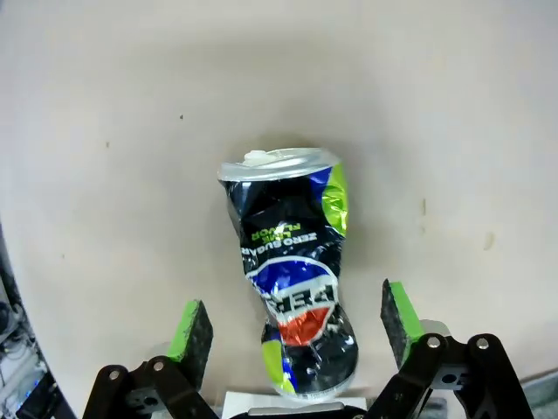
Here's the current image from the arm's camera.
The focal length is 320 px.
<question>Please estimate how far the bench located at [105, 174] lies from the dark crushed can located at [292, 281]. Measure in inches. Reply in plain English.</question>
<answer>The estimated distance from the dark crushed can located at [292, 281] to the bench located at [105, 174] is 5.4 inches.</answer>
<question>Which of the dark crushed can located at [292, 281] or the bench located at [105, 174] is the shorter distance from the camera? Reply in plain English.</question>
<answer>Between the bench located at [105, 174] and the dark crushed can located at [292, 281], the nearer to the camera turns out to be the dark crushed can.</answer>
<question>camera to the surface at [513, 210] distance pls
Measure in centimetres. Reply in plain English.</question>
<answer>The surface at [513, 210] appears at a camera distance of 17.6 centimetres.</answer>
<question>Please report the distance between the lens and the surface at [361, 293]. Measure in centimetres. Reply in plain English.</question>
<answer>Along the camera's viewing axis, the surface at [361, 293] is 19.7 centimetres out.</answer>
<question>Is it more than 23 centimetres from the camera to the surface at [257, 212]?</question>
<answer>no</answer>
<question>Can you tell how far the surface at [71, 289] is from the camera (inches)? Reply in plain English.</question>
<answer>In this image, the depth of the surface at [71, 289] is roughly 8.3 inches.</answer>
